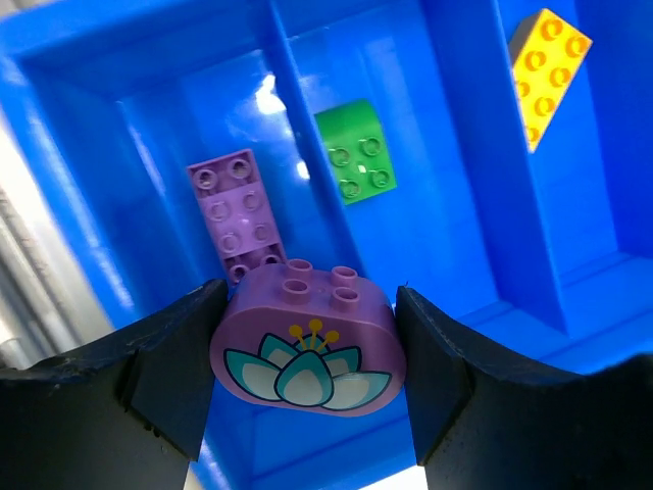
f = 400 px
Is the spot at pixel (x=110, y=152) located more distant from the camera compared to the spot at pixel (x=413, y=189)? True or false?

false

Depth of the spot at pixel (x=463, y=355) from the viewer in inches?

around 3.2 in

Which would the camera see as farther away: the spot at pixel (x=298, y=316) or the spot at pixel (x=393, y=458)?

the spot at pixel (x=393, y=458)

closer one? the spot at pixel (x=398, y=246) / the spot at pixel (x=526, y=206)

the spot at pixel (x=526, y=206)

Measure the straight-line distance from the spot at pixel (x=526, y=206) to the spot at pixel (x=393, y=458). Give it in inches.

around 4.9 in

